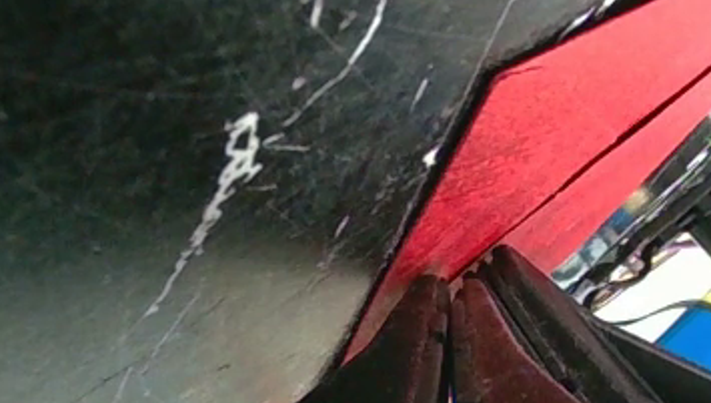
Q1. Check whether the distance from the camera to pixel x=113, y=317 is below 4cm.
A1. nope

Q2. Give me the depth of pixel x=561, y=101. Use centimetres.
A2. 10.9cm

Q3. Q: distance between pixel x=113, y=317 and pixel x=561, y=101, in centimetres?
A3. 6.2cm

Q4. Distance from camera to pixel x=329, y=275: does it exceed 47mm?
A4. yep

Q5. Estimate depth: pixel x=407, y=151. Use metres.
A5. 0.088m

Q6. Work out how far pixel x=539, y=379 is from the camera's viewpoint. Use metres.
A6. 0.092m

